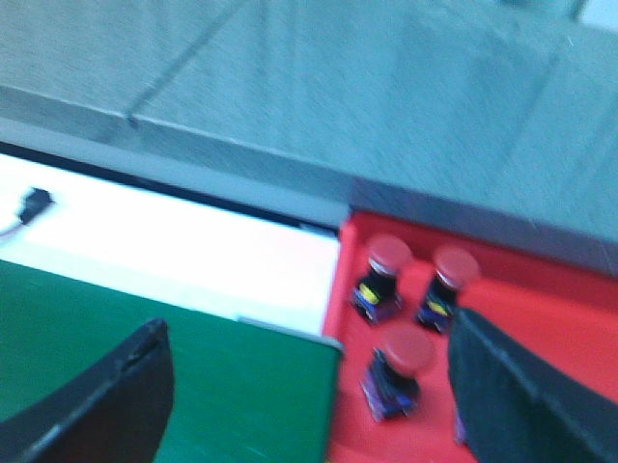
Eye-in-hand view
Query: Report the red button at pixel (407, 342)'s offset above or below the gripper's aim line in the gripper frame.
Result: 12.7 cm down
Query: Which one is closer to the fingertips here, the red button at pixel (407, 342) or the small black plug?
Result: the red button
